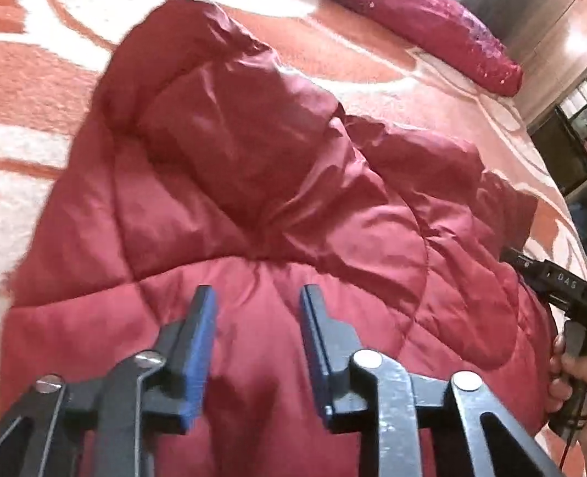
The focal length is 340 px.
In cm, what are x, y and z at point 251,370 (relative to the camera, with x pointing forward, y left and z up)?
(11.5, 1.4, -4.8)

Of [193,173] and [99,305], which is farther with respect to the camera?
[193,173]

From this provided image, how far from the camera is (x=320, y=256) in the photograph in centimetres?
16.1

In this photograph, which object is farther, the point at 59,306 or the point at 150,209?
the point at 150,209

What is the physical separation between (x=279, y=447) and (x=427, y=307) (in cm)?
10.7

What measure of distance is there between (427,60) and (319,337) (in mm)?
806

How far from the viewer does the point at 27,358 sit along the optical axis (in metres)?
0.09

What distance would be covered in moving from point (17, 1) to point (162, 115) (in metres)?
0.37

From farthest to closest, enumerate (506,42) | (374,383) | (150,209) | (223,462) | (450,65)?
(506,42)
(450,65)
(150,209)
(223,462)
(374,383)

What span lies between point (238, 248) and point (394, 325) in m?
0.08

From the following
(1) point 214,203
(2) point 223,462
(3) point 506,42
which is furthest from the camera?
(3) point 506,42

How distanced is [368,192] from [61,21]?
1.227 feet

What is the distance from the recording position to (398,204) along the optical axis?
0.667 feet

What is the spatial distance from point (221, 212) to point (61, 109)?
19.7 centimetres

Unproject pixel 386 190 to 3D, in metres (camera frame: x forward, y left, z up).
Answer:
(0.207, -0.060, 0.029)

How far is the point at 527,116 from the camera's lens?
1598mm

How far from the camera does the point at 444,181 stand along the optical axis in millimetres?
227

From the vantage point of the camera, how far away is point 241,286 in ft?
0.46

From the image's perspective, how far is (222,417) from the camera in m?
0.11

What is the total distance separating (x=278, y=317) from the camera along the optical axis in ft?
0.44

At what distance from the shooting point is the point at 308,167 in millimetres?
171

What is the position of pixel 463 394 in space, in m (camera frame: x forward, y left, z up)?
(0.066, -0.041, -0.037)

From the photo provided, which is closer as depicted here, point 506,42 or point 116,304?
point 116,304
